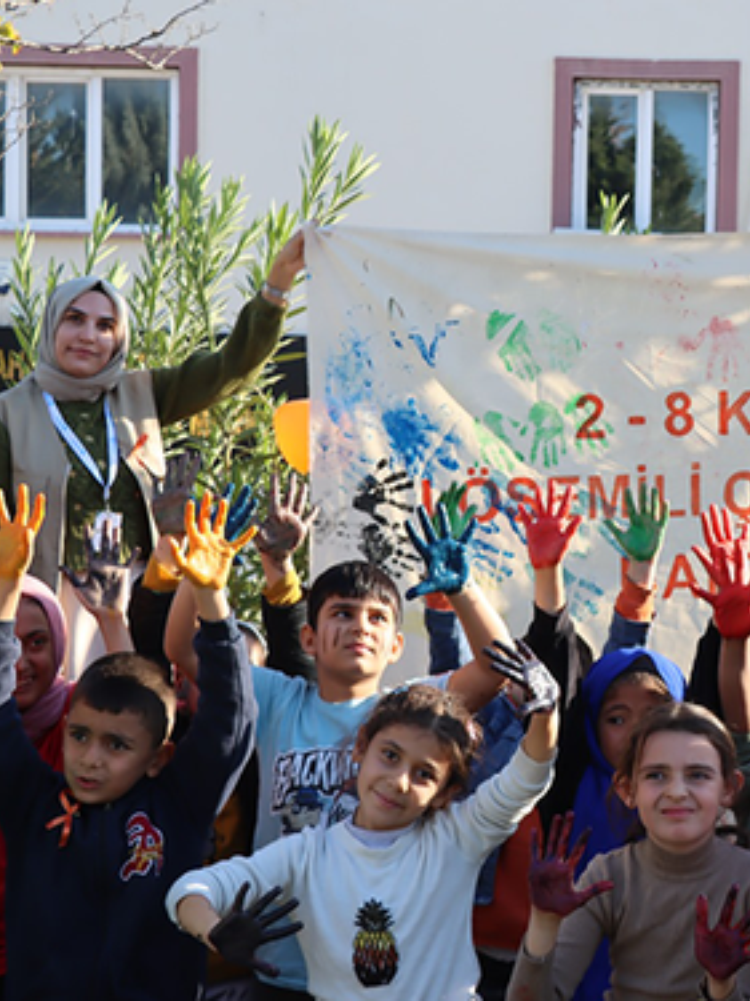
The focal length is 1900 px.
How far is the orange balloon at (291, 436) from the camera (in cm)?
617.2
